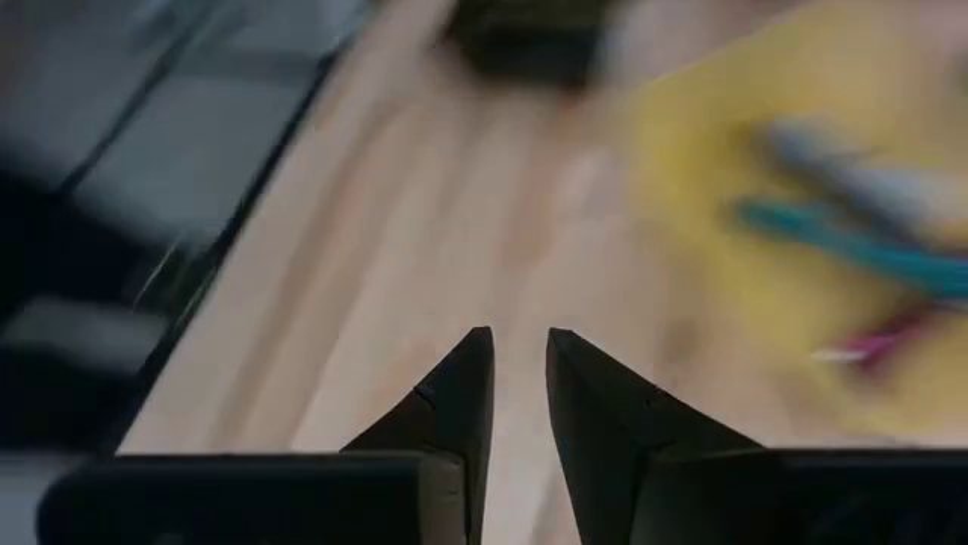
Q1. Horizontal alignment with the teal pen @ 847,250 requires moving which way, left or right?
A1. right

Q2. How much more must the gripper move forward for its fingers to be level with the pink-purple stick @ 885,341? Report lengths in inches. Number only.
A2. 6.2

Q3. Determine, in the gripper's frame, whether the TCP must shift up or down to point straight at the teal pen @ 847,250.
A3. down

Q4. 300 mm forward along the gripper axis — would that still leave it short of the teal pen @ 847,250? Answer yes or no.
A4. no

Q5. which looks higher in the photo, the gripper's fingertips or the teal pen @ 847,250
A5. the teal pen @ 847,250

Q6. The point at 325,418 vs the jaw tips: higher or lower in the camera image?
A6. lower

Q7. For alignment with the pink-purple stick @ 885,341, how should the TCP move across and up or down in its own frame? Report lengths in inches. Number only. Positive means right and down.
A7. (8.9, 3.2)

